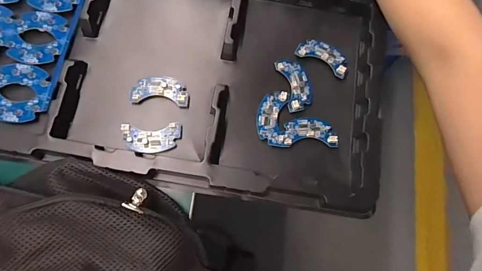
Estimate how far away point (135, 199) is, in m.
0.306
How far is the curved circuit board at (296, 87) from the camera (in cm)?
38.9
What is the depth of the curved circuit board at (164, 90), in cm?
37.7
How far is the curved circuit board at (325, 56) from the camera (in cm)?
39.9
